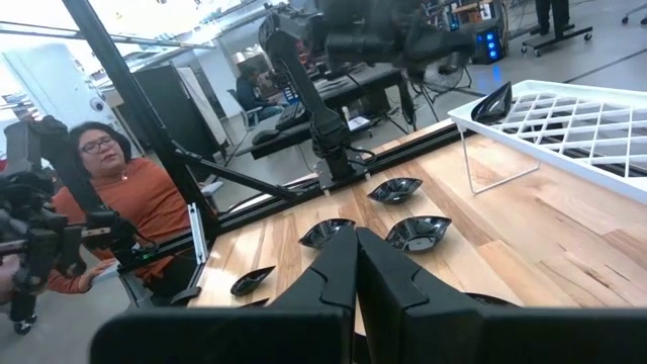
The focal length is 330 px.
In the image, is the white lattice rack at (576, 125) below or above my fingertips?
The white lattice rack at (576, 125) appears above the fingertips in the image.
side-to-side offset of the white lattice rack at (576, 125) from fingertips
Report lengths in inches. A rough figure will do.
11 in to the right, more or less.
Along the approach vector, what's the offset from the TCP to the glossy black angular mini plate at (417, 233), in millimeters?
The glossy black angular mini plate at (417, 233) is 362 mm ahead.
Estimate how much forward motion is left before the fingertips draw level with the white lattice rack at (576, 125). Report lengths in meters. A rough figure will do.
Approx. 0.26 m.
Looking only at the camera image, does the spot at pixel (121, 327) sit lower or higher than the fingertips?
In the camera image, the spot at pixel (121, 327) appears lower than the fingertips.
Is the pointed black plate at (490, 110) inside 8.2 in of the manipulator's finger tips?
no
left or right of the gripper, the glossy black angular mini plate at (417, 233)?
Right for the glossy black angular mini plate at (417, 233).
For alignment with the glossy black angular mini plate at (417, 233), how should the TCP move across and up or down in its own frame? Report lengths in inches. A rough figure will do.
The sideways and vertical offset from the gripper's axis to the glossy black angular mini plate at (417, 233) is 5 in to the right and 8 in down.
